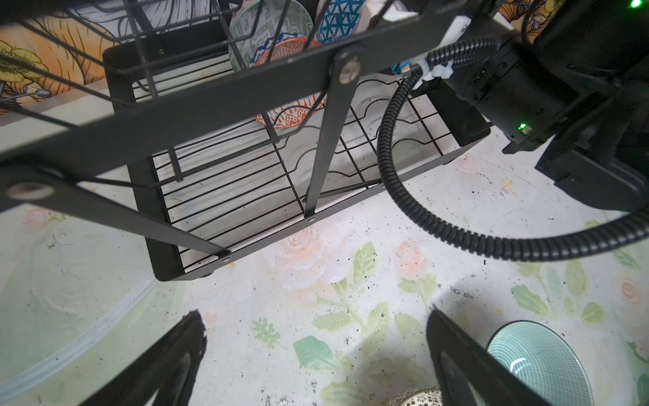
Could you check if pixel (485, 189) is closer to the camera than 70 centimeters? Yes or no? yes
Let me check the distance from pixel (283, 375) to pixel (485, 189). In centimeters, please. 36.5 centimeters
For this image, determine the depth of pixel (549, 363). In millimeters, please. 248 millimeters
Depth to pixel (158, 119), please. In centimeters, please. 6.6 centimeters
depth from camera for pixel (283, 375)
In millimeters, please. 255 millimeters
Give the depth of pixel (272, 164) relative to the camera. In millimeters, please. 311 millimeters
